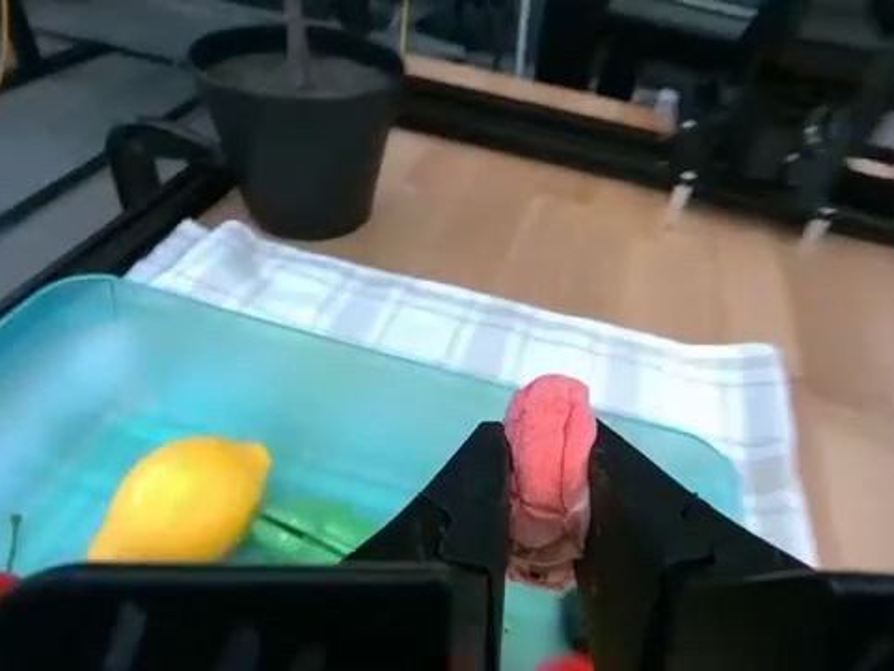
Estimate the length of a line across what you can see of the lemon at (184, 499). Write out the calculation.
True span ≈ 4.7 cm
Opposite edges: (112, 499), (259, 499)
Span in the image = 259 - 112 = 147 px
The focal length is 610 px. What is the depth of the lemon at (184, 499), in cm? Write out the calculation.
Distance from the camera = focal length × true span / span in the image = 610 × 4.7 / 147 = 19.5 cm
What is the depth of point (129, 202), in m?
0.39
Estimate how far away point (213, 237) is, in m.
0.35
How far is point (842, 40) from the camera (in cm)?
39.3
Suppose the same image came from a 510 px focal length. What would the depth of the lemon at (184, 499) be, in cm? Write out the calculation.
Distance from the camera = focal length × true span / span in the image = 510 × 4.7 / 147 = 16.3 cm
